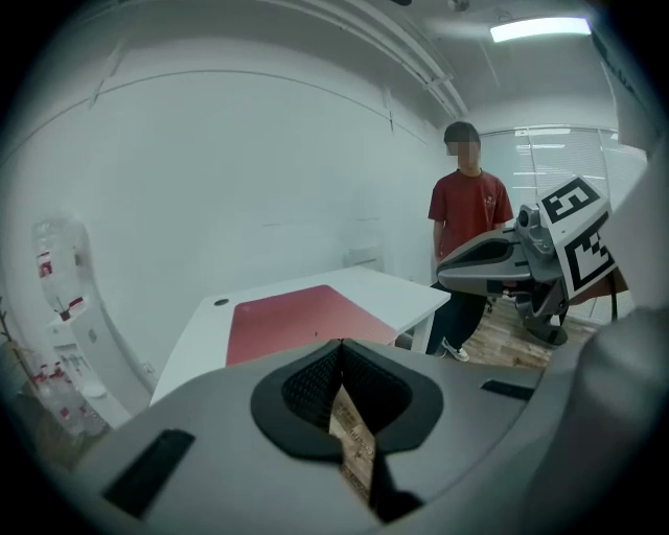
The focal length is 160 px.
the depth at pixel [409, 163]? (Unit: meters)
1.518 meters
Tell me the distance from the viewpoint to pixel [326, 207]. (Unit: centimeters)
103.0 centimeters
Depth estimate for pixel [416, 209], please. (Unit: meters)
1.676 meters
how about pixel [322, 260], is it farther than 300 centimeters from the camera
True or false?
false
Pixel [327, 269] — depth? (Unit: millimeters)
1095 millimeters
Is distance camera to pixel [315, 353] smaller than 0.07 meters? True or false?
false
